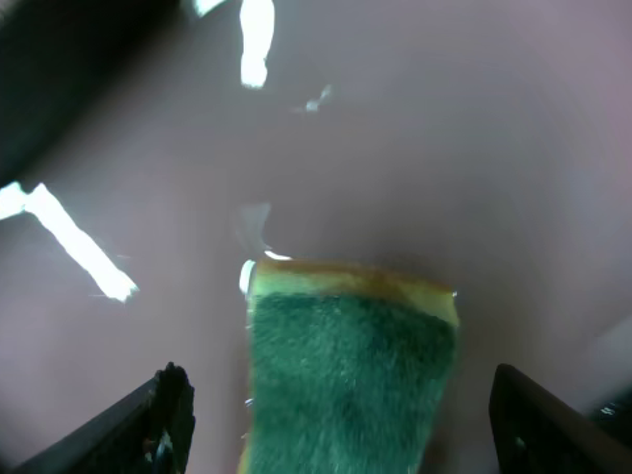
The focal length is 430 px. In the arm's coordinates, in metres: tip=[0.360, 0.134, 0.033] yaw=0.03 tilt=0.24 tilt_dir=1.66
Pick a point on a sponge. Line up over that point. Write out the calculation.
Sponge: pixel (354, 327)
Where the gripper would land: (339, 359)
Error right in the image ≈ 0.003 m
Error up in the image ≈ 0.008 m
Image right, in the arm's axes = (cos(yaw), sin(yaw)) = (cos(0.03), sin(0.03)) = (1.000, 0.030)
Image up, in the arm's axes = (-sin(yaw), cos(yaw)) = (-0.030, 1.000)
Move = error right * image right + error up * image up = 0.003 * (1.000, 0.030) + 0.008 * (-0.030, 1.000) = (0.003, 0.008) m
Target = tip + move = (0.360, 0.134) + (0.003, 0.008) = (0.363, 0.142) m
Distance to move = sqrt(0.003^2 + 0.008^2) = 0.009 m
Lined up before the move (within 0.02 m)? 0.009 < 0.02, so yes
